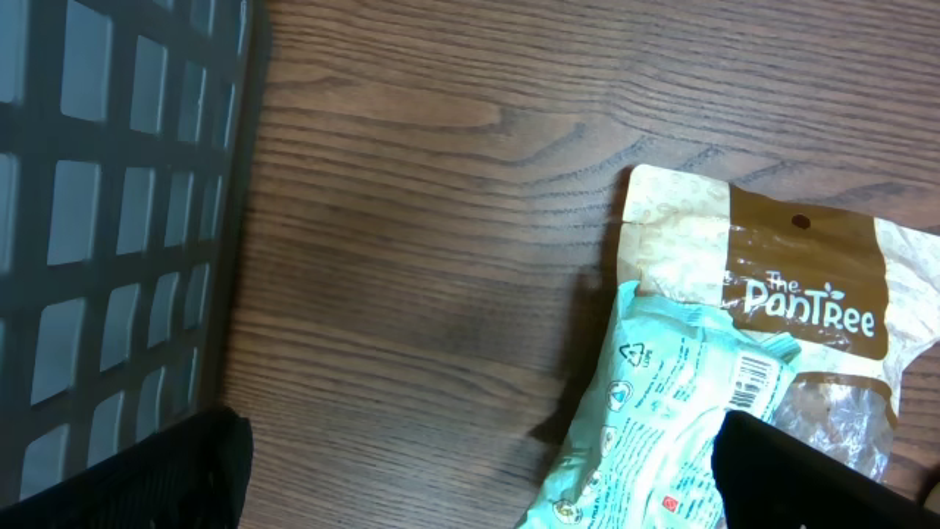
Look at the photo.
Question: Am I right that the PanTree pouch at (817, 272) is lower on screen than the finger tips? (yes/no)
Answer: No.

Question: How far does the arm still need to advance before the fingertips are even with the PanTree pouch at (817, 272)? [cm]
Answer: 10.4

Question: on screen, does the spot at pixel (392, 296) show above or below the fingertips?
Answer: Above.

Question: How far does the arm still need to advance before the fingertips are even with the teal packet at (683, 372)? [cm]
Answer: 7.3

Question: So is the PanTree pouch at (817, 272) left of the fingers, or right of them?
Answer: right

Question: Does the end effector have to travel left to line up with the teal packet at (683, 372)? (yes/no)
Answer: No.

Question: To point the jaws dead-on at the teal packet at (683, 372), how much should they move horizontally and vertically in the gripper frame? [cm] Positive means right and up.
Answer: (8.1, -4.3)

